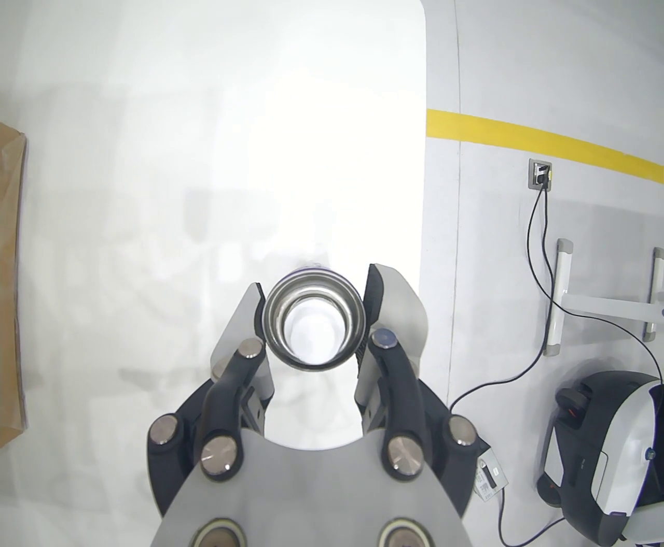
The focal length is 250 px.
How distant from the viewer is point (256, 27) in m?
0.179

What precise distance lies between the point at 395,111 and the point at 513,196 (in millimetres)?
972

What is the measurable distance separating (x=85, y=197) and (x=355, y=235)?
205mm

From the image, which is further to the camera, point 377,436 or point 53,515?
point 53,515

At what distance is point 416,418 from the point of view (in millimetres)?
65

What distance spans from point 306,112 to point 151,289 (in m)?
0.184

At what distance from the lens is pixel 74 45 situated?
0.162m

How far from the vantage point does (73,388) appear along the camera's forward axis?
19.2 cm

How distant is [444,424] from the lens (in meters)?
0.069

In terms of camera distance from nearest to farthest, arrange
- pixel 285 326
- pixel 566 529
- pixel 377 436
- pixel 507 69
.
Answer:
pixel 377 436 < pixel 285 326 < pixel 507 69 < pixel 566 529

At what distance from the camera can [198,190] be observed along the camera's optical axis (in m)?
0.188

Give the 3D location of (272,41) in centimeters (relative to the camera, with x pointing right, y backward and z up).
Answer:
(-3.6, -18.2, 18.8)

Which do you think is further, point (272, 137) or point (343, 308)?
point (272, 137)

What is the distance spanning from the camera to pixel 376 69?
0.637 feet

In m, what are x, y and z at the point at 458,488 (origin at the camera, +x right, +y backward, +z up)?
(0.034, -0.059, -0.051)

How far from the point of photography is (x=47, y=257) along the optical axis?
0.179 metres

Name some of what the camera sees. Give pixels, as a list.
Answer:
- steel ring [279, 321]
- cable [539, 176]

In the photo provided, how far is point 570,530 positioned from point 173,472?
2.224m
